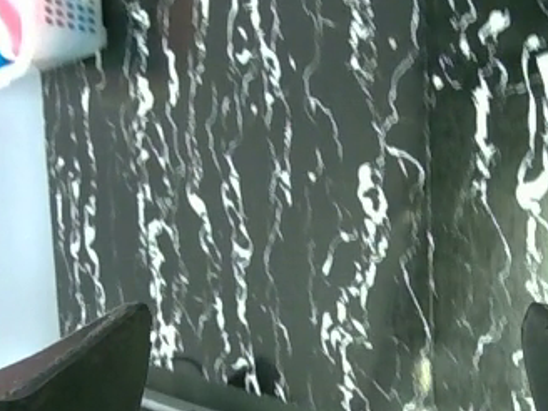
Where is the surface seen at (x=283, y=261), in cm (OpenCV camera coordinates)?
(0.9, 4.8, 56.6)

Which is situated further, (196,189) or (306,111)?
(196,189)

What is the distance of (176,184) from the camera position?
2.213ft

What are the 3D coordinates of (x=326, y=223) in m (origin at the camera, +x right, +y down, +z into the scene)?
(0.043, 0.014, 0.526)

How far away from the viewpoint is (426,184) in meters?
0.453

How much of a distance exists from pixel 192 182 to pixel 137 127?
11.0 centimetres

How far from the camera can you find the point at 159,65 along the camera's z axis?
682mm

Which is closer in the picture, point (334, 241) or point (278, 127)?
point (334, 241)

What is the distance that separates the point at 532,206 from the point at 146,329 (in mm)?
311

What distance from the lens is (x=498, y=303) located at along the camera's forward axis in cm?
41.6

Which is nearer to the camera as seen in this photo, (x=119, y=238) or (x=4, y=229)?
(x=119, y=238)

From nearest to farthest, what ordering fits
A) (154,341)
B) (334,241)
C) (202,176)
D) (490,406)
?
1. (490,406)
2. (334,241)
3. (202,176)
4. (154,341)

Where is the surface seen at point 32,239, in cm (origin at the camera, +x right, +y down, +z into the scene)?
(-32.0, 4.7, 90.7)

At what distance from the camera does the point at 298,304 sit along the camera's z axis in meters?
0.554

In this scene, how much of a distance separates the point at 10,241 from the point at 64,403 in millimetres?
844

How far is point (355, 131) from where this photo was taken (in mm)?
498

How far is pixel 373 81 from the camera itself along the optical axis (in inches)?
19.03

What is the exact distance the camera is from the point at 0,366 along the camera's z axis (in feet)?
2.900

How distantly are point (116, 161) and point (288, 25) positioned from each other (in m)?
0.300

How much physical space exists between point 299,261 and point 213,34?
22.9 cm

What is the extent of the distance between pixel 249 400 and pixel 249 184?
0.201m

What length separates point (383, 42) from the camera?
475 mm

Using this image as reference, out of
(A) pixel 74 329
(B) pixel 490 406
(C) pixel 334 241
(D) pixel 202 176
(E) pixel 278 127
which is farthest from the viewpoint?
(A) pixel 74 329
